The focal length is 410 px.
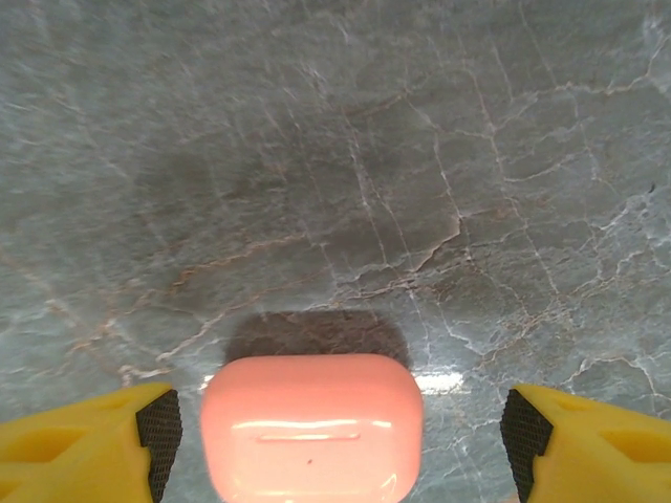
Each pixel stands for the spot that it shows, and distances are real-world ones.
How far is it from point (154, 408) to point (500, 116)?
10.5 cm

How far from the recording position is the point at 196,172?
4.23 inches

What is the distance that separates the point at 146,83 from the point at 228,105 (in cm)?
2.1

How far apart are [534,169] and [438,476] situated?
0.10m

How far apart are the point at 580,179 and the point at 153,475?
0.402ft

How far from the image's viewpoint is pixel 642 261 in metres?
0.11

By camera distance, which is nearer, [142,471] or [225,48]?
[142,471]

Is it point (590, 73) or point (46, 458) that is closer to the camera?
point (46, 458)

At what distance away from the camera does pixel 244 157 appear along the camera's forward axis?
107 millimetres

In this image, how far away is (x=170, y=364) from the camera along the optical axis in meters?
0.12

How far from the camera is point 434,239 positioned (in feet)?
0.37

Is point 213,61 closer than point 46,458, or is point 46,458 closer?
point 46,458

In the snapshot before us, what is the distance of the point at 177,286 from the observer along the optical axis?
0.12 m

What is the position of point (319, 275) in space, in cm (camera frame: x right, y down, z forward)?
(-0.6, 0.8, 11.4)

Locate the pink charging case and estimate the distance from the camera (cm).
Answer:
(312, 423), 10.2 cm

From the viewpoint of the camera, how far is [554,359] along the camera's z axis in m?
0.12

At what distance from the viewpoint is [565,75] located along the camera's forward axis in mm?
101

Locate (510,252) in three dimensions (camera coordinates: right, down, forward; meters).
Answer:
(0.047, 0.001, 0.112)
